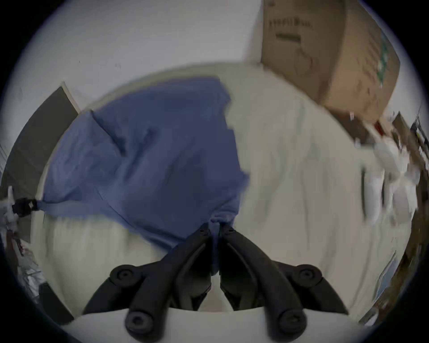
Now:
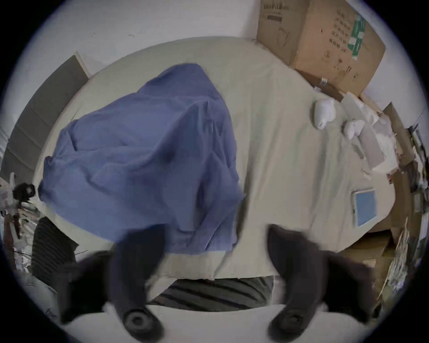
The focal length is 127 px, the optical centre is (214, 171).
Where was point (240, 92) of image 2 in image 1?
[284, 207]
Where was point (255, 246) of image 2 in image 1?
out of view
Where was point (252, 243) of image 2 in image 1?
out of view
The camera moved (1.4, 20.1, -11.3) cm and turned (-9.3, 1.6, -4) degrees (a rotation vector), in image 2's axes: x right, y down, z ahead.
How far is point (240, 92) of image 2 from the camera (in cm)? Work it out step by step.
In image 1: (284, 207)
Lens distortion: too large to triangulate
Depth ~ 24.4 cm
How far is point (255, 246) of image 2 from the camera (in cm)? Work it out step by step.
In image 1: out of view, so can't triangulate
Depth ~ 13.9 cm
